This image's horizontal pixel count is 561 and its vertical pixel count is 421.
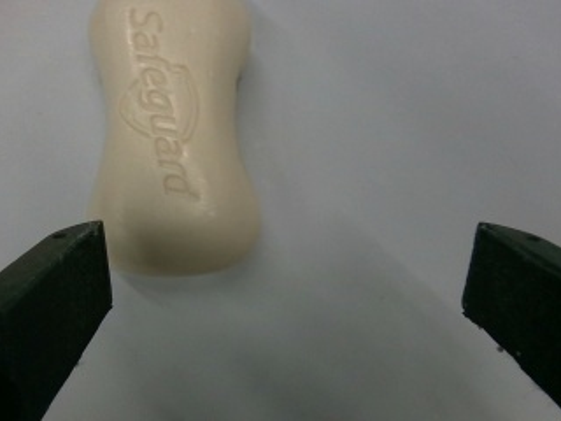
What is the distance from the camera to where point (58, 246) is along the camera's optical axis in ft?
0.235

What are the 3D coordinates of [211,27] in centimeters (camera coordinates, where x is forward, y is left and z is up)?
(11.2, 2.1, 5.5)

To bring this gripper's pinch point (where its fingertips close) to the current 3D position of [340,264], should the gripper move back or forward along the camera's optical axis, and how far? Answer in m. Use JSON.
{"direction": "forward", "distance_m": 0.025}

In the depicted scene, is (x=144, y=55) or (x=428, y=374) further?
(x=428, y=374)

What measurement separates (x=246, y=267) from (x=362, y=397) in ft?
0.195

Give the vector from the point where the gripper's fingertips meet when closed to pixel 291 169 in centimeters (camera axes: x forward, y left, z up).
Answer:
(2.7, -0.4, 2.1)

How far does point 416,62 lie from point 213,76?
84 millimetres

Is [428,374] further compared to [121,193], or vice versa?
[428,374]

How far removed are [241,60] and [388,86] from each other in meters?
0.060

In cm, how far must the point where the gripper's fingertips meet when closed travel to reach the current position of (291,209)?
2.6

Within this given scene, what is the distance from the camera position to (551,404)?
0.141 metres

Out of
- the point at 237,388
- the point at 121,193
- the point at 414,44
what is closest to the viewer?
the point at 121,193

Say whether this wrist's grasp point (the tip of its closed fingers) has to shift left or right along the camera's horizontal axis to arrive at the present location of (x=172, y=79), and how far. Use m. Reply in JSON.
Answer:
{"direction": "left", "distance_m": 0.031}

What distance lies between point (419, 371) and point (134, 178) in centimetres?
11.5

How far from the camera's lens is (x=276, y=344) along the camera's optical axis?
131mm

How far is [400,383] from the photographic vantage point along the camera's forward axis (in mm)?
135

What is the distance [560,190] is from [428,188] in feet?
0.168

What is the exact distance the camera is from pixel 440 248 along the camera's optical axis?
0.468 ft

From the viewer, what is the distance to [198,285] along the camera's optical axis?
13.0 cm

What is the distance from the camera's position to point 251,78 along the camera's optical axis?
14.2 cm

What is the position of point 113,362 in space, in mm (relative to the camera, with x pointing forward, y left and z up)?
(124, 56, -51)

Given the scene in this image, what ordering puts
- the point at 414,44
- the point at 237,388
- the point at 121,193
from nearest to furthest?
the point at 121,193
the point at 237,388
the point at 414,44

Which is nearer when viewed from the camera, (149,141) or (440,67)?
(149,141)

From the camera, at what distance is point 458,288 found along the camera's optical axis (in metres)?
0.142

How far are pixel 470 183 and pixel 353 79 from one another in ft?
0.192

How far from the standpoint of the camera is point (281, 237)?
0.136m

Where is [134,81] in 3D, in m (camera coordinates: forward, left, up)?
(0.106, 0.042, 0.037)
